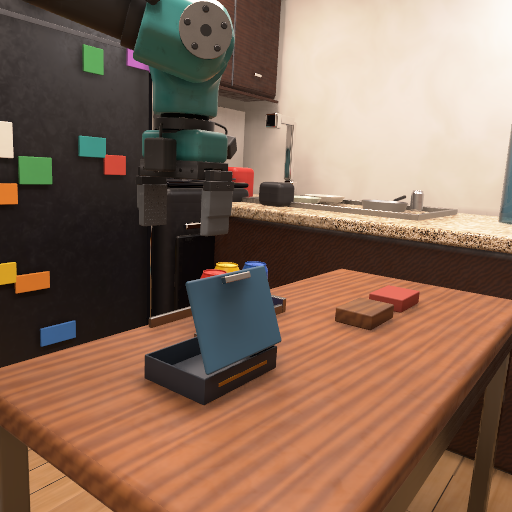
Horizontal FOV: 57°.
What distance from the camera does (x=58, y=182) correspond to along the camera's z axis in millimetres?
1996

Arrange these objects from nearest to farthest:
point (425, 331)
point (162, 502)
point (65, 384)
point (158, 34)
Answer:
point (158, 34) → point (162, 502) → point (65, 384) → point (425, 331)

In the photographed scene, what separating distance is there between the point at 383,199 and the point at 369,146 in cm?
36.8

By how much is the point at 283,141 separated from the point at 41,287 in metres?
2.169

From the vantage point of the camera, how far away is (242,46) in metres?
3.090

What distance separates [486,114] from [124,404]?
107.91 inches

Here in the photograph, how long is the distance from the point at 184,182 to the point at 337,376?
180.5 centimetres

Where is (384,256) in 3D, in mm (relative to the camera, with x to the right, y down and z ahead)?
(552, 2, 2023)

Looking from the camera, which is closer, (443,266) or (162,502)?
(162,502)

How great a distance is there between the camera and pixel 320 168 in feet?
11.135

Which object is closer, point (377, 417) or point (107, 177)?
point (377, 417)

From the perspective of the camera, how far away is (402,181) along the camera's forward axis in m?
3.046

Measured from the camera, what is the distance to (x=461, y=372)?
0.834m

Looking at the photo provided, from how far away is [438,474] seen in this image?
1.809 meters

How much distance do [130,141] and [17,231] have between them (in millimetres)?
680

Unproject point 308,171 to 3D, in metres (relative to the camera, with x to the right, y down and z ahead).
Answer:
(0.385, -0.620, 3.456)

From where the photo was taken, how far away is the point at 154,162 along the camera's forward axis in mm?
519

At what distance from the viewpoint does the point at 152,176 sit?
0.557m

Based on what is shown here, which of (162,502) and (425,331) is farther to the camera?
(425,331)

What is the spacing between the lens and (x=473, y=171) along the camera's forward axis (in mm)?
2784

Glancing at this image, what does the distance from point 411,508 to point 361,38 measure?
2.742 meters

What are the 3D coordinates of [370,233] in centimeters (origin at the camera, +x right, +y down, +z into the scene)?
(49.4, -9.7, 203.1)

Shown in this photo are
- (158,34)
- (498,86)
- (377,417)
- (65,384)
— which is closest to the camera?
(158,34)
